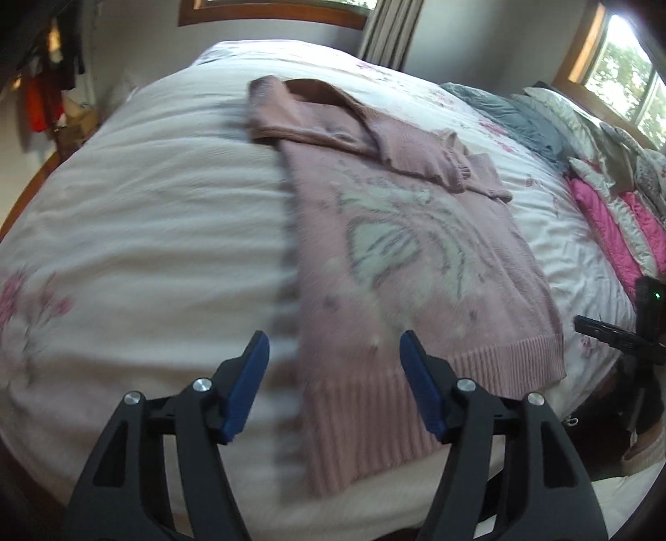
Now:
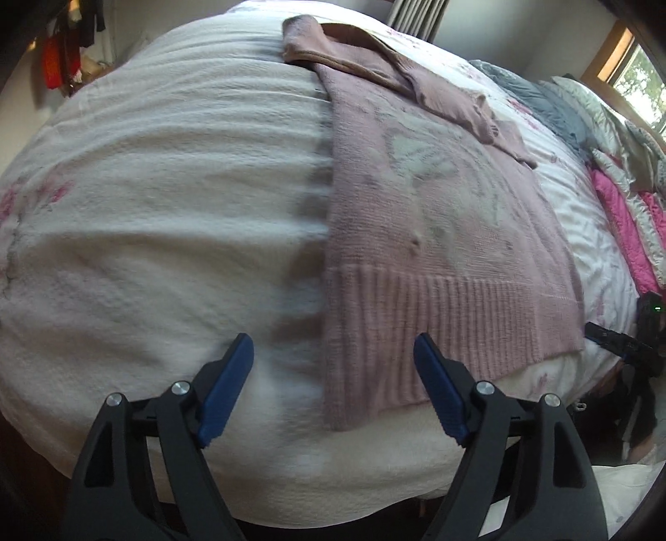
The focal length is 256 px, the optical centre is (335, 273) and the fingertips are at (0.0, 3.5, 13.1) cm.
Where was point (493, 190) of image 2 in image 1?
[459, 256]
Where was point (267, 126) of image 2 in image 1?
[235, 241]
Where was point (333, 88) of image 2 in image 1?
[295, 180]
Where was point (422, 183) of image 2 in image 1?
[382, 282]
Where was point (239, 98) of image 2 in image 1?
[208, 202]
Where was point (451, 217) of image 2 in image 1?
[411, 311]
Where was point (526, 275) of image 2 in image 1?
[491, 337]
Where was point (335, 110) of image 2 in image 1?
[297, 210]
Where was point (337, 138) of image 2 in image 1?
[299, 253]
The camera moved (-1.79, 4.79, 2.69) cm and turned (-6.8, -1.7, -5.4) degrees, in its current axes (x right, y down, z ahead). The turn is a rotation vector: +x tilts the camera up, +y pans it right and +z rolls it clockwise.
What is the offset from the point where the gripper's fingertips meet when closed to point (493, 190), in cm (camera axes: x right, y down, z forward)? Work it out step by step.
Same point in image 1: (459, 256)
Lens distortion: too large to triangulate
Estimated depth ~ 20.7 cm
Right of the camera ~ 15.4 cm
Down from the camera ~ -8.1 cm
Offset = (right, down, depth) - fingertips = (15.4, -8.1, 20.7) - (0.0, 3.5, 13.1) = (15.4, -11.6, 7.6) cm
Would the fingertips close on that exact spot? no
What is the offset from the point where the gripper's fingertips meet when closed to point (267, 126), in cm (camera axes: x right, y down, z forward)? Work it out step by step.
Same point in image 1: (235, 241)
Lens distortion: too large to triangulate
Estimated depth ~ 15.2 cm
Right of the camera ~ -4.7 cm
Down from the camera ~ -10.2 cm
Offset = (right, down, depth) - fingertips = (-4.7, -10.2, 15.2) - (0.0, 3.5, 13.1) = (-4.7, -13.7, 2.1) cm
Would the fingertips close on that exact spot? no
